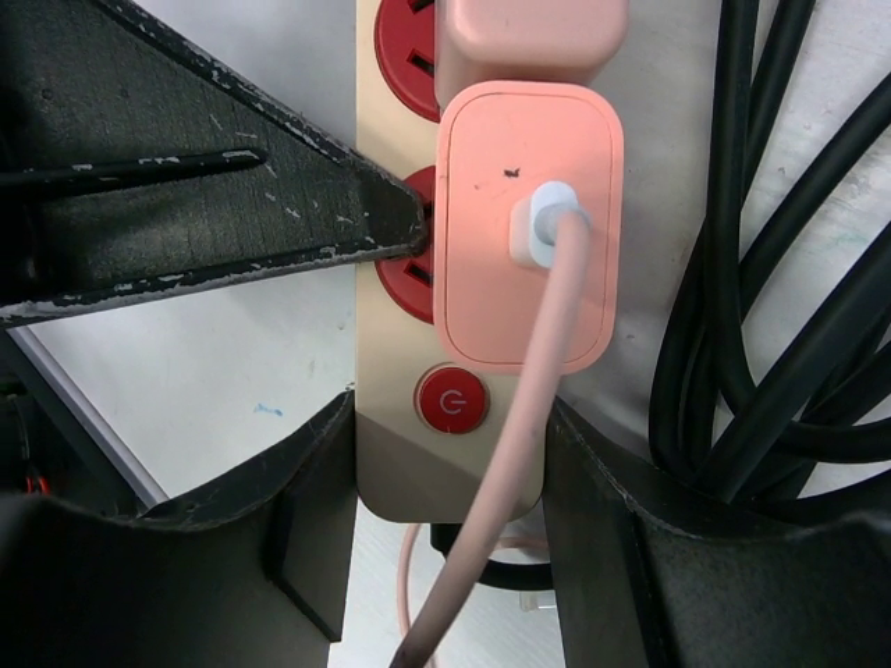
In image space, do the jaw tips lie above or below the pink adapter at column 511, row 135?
below

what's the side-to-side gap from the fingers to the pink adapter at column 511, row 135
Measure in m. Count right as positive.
0.010

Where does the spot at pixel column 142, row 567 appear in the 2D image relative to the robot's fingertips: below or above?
below

